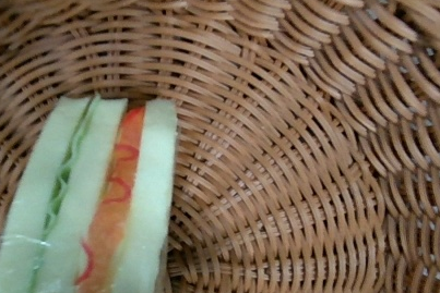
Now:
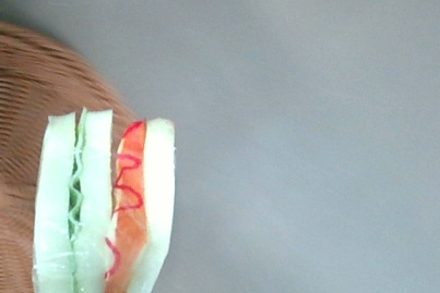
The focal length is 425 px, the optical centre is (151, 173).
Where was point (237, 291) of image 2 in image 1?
out of view
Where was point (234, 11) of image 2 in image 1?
out of view
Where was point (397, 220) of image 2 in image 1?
out of view
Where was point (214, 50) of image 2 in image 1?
out of view
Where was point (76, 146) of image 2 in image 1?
moved
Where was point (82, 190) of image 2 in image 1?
moved
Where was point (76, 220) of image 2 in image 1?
moved
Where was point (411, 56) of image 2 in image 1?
out of view
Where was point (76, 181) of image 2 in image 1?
moved
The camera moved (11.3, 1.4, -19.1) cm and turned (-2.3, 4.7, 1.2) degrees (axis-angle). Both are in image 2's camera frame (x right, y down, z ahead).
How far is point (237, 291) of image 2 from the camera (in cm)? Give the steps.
In image 1: out of view, so can't triangulate
Estimated depth: about 42.0 cm
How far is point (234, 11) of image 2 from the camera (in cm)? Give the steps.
In image 1: out of view, so can't triangulate
Estimated depth: about 35.8 cm
